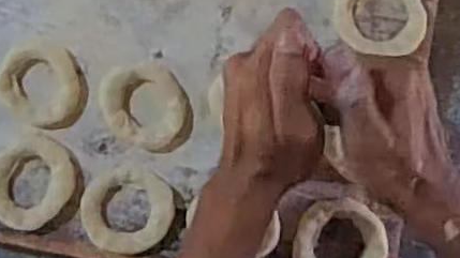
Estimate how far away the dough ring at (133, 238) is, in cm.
50.8
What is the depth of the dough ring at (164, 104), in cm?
51.7
